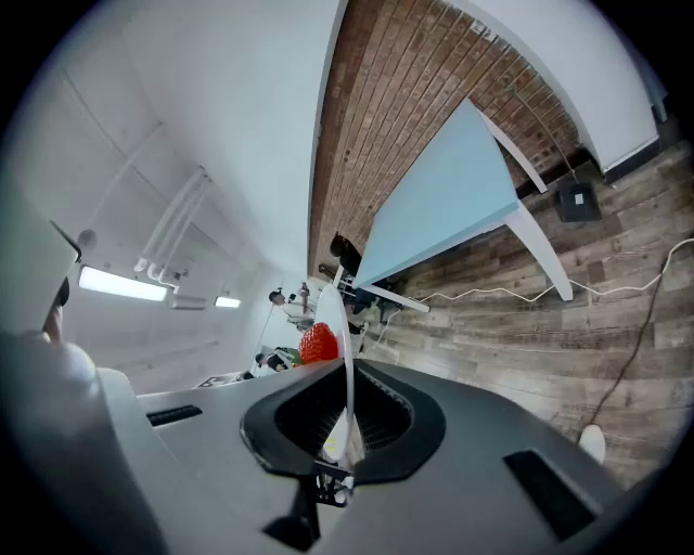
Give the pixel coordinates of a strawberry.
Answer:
(318,344)

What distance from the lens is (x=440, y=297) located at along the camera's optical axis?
1281 mm

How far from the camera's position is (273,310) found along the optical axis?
15.493 feet

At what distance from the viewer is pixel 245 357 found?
4.21 meters

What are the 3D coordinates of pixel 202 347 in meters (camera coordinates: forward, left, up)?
(3.259, 3.815, -1.814)

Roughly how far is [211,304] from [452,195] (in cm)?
458.1

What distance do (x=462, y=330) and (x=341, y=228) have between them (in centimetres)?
169.5

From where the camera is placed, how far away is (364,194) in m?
1.37

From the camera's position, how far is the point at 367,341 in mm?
2358

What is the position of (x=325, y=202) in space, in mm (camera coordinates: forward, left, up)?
(1635, 231, 812)

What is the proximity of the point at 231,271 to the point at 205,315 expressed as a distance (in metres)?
1.24

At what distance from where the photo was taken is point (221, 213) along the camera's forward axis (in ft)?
7.57

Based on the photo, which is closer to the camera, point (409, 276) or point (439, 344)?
point (439, 344)

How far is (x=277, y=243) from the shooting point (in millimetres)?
2842

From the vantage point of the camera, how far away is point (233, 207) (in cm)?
201.8

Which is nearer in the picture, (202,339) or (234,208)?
(234,208)

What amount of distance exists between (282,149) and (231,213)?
1855mm

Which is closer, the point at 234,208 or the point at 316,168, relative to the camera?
the point at 316,168

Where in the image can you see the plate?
[345, 336]
